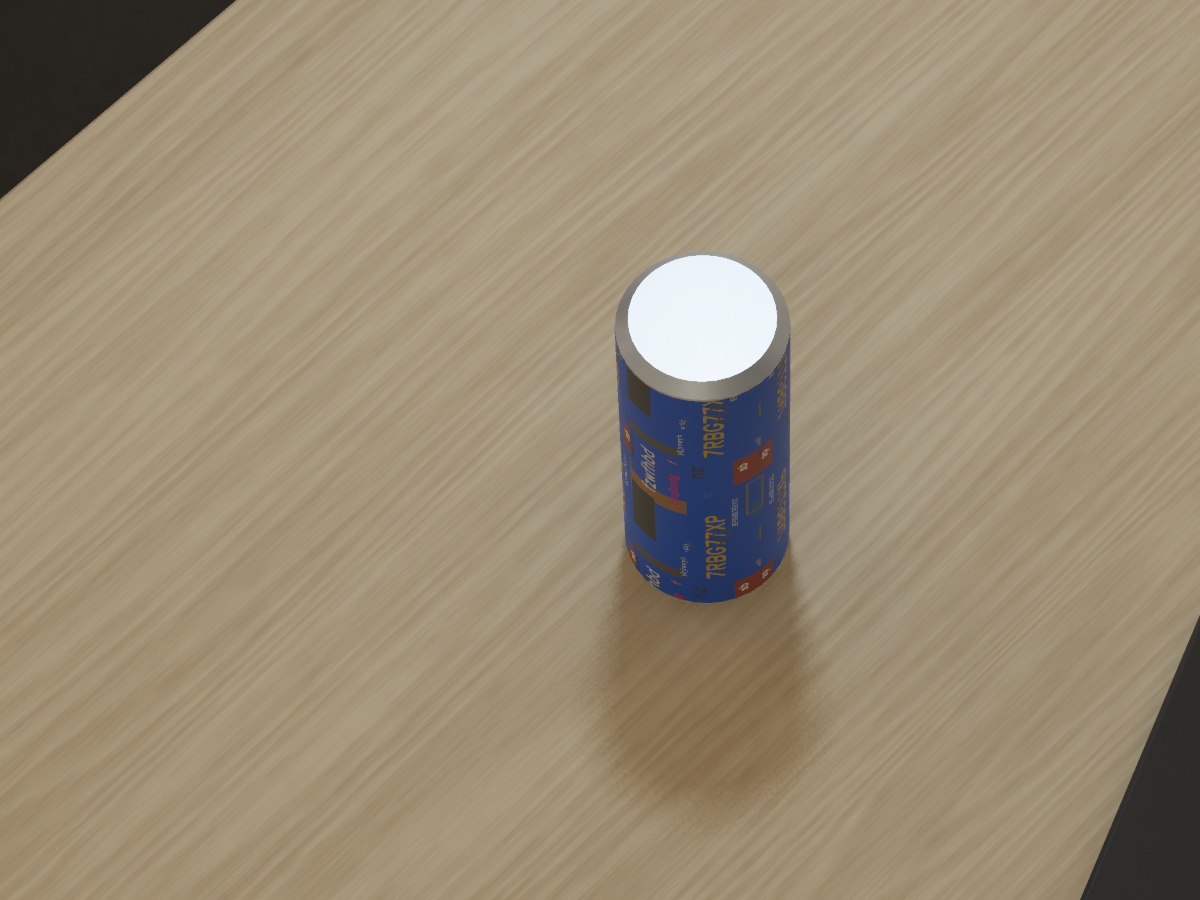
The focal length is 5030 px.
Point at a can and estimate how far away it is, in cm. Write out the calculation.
Pixel: (704, 425)
Opposite edges: (620, 427), (789, 427)
Size in the image = 789 - 620 = 169 px
Actual size: about 5.2 cm
Distance = focal length * actual size / size in the image = 5030 * 5.2 / 169 = 154.8 cm
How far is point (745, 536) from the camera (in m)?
1.582
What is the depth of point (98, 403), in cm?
166.4
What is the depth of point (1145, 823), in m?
1.565
